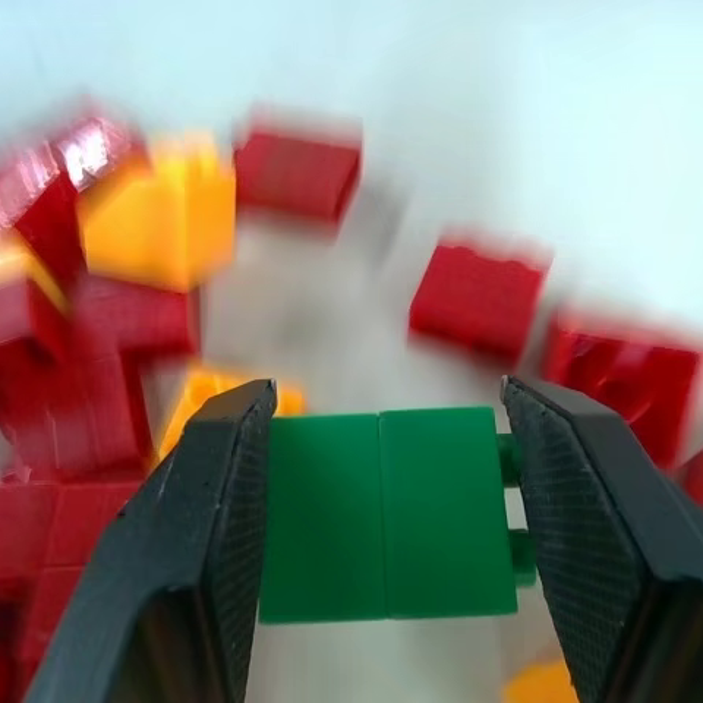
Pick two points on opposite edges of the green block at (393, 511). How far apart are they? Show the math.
True size ≈ 3.2 cm
Opposite edges: (390, 410), (398, 618)
Size in pixels = √((398 − 390)² + (618 − 410)²) = 208 px
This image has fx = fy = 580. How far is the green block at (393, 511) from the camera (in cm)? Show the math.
Depth = focal length × true size / size in pixels = 580 × 3.2 / 208 = 8.9 cm
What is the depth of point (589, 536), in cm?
6.7
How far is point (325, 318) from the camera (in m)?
0.168
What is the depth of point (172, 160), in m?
0.146
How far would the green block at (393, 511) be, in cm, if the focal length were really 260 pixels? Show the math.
Depth = focal length × true size / size in pixels = 260 × 3.2 / 208 = 4.0 cm
